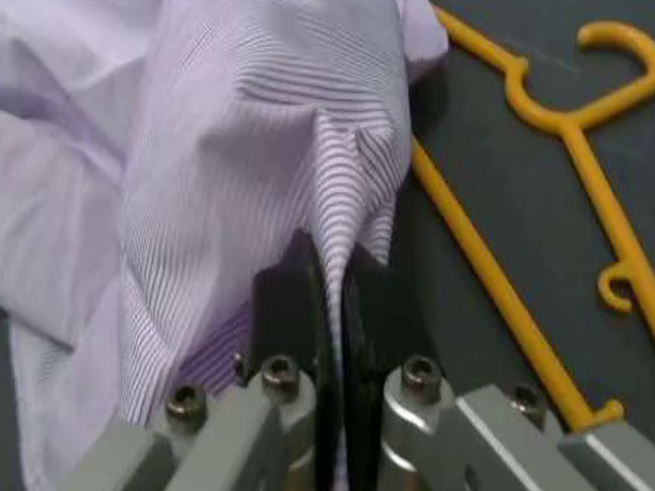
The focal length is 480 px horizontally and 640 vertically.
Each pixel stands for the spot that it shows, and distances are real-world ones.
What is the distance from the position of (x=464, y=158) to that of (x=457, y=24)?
98mm

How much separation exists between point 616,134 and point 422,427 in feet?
0.996

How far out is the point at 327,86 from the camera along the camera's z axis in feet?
0.532

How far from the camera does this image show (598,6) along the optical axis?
0.416 m

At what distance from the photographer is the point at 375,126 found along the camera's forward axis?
0.164m

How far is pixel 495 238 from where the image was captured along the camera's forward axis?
287 mm

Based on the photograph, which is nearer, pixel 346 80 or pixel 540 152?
pixel 346 80

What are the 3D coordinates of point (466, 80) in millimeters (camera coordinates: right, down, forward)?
(99, -89, 357)

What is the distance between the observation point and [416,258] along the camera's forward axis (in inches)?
11.07

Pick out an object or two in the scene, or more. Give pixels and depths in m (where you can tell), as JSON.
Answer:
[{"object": "shirt", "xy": [270, 131], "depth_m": 0.152}, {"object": "hanger", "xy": [559, 131]}]

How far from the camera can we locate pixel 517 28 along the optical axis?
0.392 metres

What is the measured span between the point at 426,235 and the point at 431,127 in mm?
72

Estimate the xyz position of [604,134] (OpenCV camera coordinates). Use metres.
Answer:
(0.179, -0.054, 0.328)

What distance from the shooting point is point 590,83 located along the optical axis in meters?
0.355

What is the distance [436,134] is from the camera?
1.084 feet

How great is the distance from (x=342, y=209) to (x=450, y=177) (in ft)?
0.604

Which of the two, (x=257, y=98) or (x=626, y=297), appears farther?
(x=626, y=297)

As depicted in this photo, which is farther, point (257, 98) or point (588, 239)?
point (588, 239)
